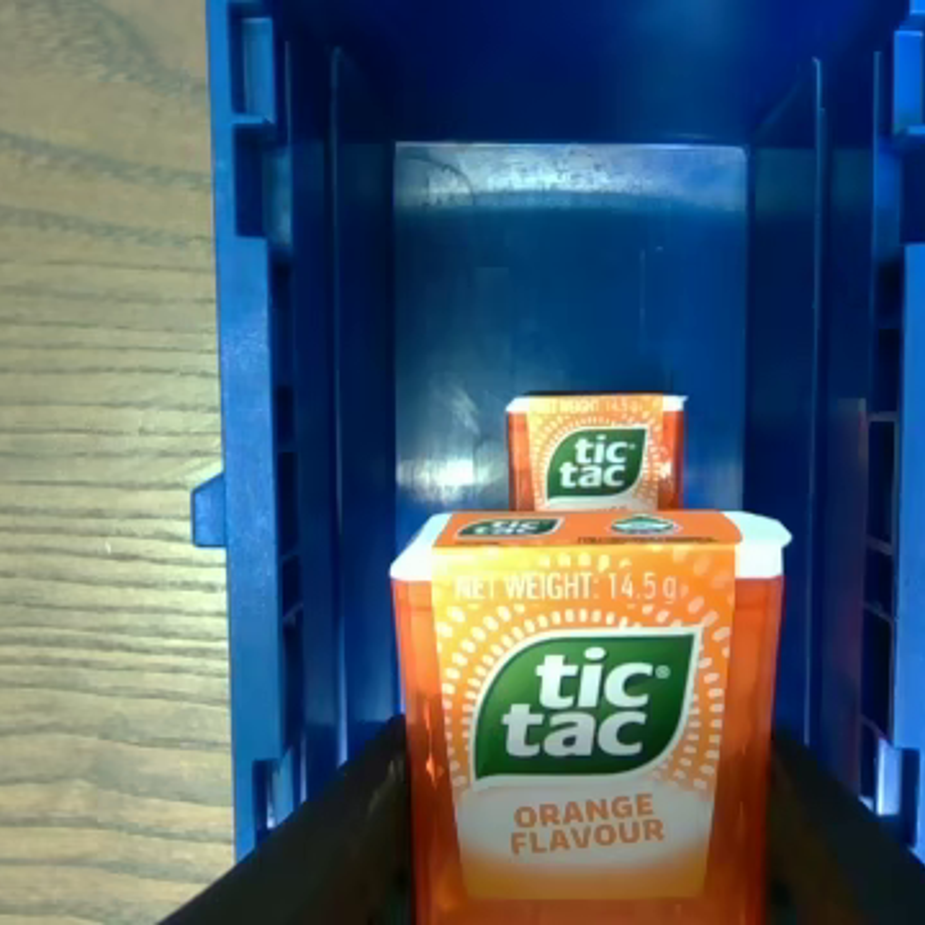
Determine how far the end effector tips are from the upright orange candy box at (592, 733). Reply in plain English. Distance from the claw tips to the upright orange candy box at (592, 733) is estimated at 1.8 centimeters.
